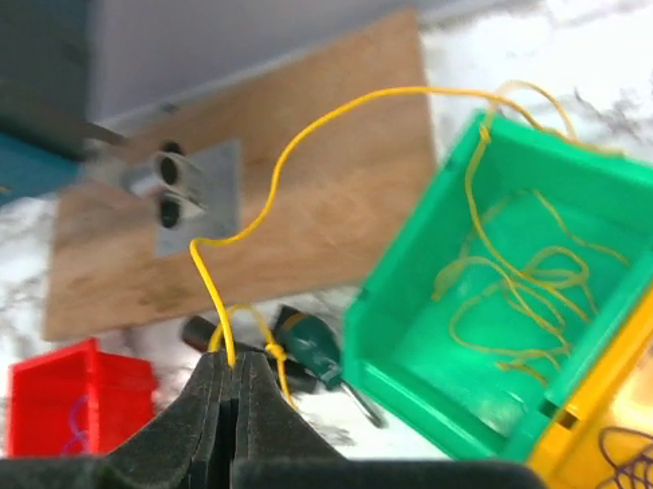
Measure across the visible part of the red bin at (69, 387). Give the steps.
Actual span ≈ 13.1 cm
Opposite edges: (10, 397), (152, 397)
Span in pixels = 152 − 10 = 142 px
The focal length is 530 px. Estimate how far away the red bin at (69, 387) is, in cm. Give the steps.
Depth = focal length × actual span / span in pixels = 530 × 13.1 / 142 = 48.9 cm
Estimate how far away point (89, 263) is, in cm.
56.8
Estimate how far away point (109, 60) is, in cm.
53.9
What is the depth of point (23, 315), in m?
0.635
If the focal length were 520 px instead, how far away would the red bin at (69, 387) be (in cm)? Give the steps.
Depth = focal length × actual span / span in pixels = 520 × 13.1 / 142 = 48.0 cm
